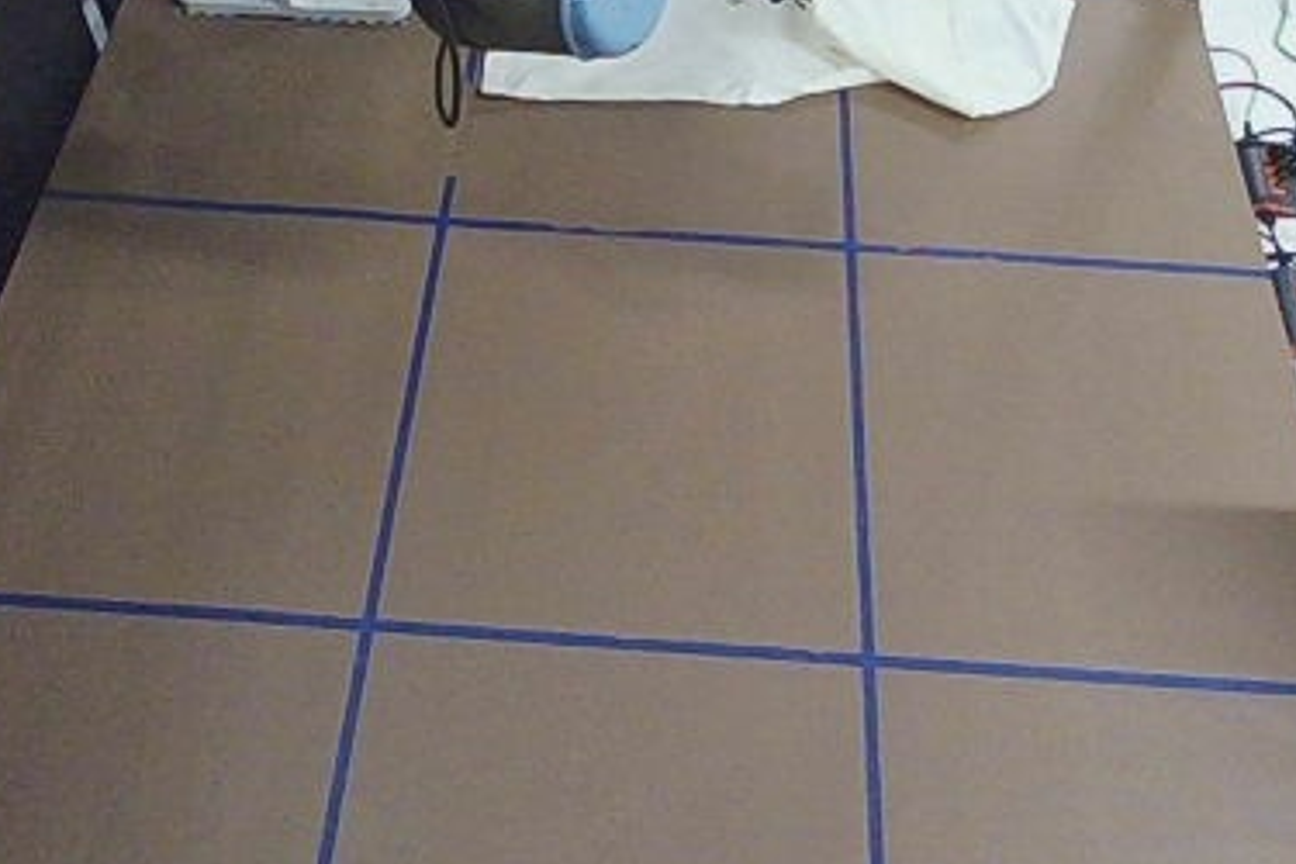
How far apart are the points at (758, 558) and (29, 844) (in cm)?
58.8
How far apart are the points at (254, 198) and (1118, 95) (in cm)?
90.5
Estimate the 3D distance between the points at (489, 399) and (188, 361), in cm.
27.9
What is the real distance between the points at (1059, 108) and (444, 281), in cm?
67.0
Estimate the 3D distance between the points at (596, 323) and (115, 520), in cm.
44.7
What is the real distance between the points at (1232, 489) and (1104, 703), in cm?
23.4
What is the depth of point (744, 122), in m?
1.329
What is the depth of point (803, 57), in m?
1.380
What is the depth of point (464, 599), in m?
1.034
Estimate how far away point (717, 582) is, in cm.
104.4
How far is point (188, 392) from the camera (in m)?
1.147
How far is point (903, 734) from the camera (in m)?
0.975
